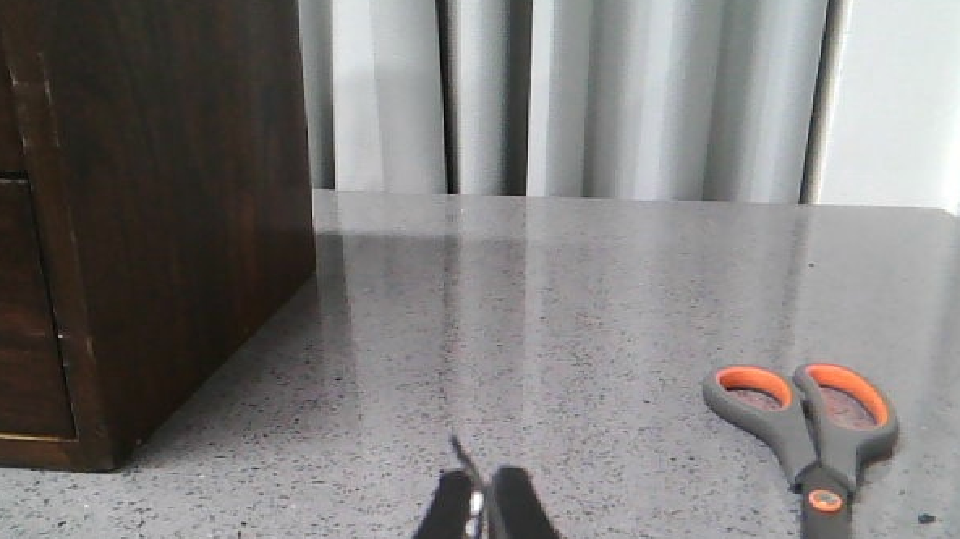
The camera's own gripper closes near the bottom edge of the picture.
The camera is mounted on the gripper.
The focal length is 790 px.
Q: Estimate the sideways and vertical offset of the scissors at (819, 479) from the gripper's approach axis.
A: 12.3 cm right, 9.2 cm down
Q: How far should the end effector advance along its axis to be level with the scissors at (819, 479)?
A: 15.3 cm
